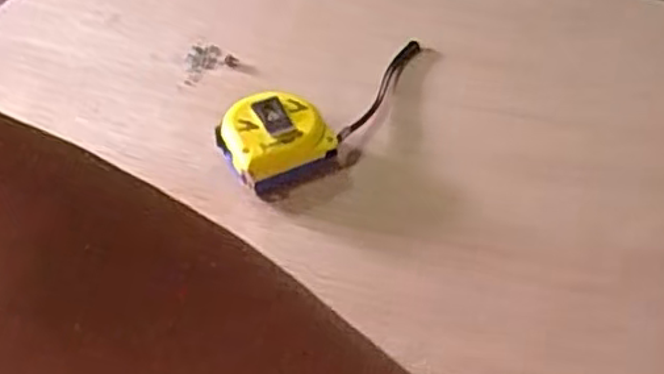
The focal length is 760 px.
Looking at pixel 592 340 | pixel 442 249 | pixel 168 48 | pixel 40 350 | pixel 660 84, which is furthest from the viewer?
pixel 168 48

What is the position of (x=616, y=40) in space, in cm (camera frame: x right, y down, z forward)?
(23.9, -12.4, 61.4)

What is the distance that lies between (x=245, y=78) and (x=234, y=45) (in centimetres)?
3.7

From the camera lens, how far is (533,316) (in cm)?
43.9

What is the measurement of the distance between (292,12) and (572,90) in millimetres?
242

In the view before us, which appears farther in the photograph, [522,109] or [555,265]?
[522,109]

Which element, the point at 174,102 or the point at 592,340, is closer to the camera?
the point at 592,340

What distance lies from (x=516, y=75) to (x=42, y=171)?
43.9 cm

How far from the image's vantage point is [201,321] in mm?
253

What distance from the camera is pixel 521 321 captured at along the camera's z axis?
43.7 centimetres

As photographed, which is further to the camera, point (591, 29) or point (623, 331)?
point (591, 29)

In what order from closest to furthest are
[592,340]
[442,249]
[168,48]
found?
1. [592,340]
2. [442,249]
3. [168,48]

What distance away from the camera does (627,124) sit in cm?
54.3

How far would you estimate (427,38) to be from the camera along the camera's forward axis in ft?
2.050

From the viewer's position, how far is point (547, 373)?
41.2 centimetres

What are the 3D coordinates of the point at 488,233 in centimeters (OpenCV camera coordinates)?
(10.0, 3.0, 48.3)

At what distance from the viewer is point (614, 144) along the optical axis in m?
0.534

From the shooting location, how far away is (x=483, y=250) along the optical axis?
18.68 inches

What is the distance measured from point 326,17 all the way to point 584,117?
0.754 feet

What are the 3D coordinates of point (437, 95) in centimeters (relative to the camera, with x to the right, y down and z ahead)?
(8.0, -6.9, 57.3)

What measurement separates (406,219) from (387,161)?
0.055 m

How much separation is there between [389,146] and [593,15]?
0.245m

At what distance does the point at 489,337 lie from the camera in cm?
43.3
